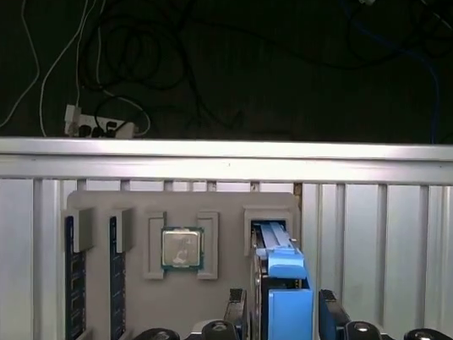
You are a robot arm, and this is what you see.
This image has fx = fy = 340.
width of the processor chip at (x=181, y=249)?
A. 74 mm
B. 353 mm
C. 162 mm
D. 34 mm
D
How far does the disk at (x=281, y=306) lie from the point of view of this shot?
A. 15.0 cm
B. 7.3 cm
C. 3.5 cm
A
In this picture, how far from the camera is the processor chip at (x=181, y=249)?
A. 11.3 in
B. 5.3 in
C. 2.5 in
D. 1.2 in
A
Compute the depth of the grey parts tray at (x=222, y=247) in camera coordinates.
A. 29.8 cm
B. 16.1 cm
A
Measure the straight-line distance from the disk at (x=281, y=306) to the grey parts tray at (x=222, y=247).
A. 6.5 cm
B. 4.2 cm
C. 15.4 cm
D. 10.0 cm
C
